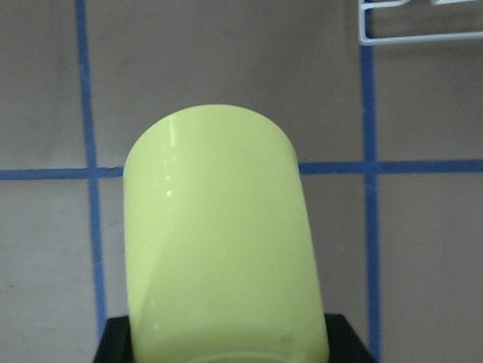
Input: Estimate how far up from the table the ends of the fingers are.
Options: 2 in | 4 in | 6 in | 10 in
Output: 10 in
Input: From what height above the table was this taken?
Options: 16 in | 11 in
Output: 16 in
